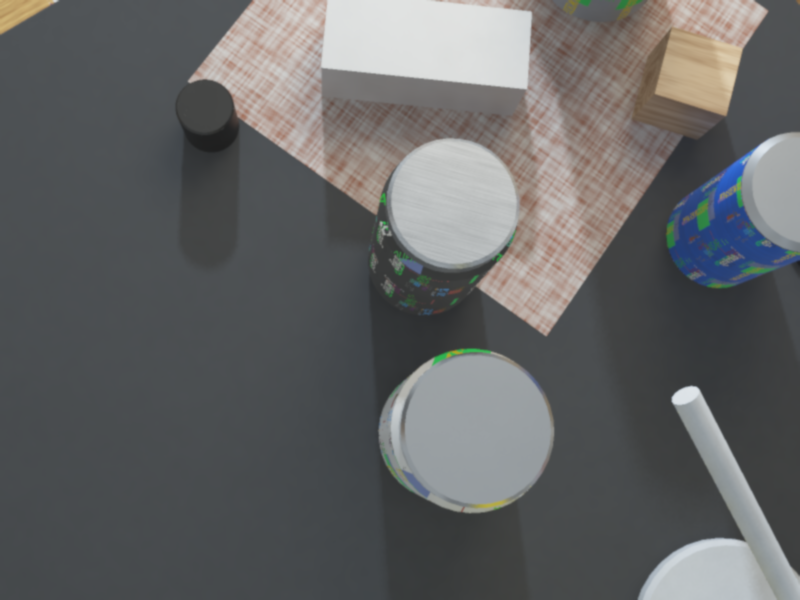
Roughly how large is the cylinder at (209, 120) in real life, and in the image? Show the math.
True size ~ 4.5 cm
Opposite edges: (196, 81), (219, 150)
Apparent size = sqrt((219 - 196)**2 + (150 - 81)**2) = 73 px
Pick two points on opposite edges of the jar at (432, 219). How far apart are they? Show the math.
True size ~ 6.8 cm
Opposite edges: (388, 179), (488, 271)
Apparent size = sqrt((488 - 388)**2 + (271 - 179)**2) = 136 px
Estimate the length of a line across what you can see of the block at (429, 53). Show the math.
True size ~ 12.5 cm
Opposite edges: (324, 43), (528, 64)
Apparent size = sqrt((528 - 324)**2 + (64 - 43)**2) = 205 px
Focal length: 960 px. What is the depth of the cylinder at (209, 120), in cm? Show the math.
Depth = focal length * true size / apparent size = 960 * 4.5 / 73 = 59.2 cm
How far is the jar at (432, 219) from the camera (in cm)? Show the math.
Depth = focal length * true size / apparent size = 960 * 6.8 / 136 = 48.0 cm
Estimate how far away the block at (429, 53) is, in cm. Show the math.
Depth = focal length * true size / apparent size = 960 * 12.5 / 205 = 58.5 cm
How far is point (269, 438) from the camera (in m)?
0.585
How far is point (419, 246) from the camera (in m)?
0.455
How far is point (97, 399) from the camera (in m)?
0.581
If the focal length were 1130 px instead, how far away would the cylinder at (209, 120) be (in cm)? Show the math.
Depth = focal length * true size / apparent size = 1130 * 4.5 / 73 = 69.7 cm
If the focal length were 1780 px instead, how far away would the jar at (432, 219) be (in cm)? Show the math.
Depth = focal length * true size / apparent size = 1780 * 6.8 / 136 = 89.0 cm
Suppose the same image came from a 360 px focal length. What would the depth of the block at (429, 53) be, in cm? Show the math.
Depth = focal length * true size / apparent size = 360 * 12.5 / 205 = 22.0 cm
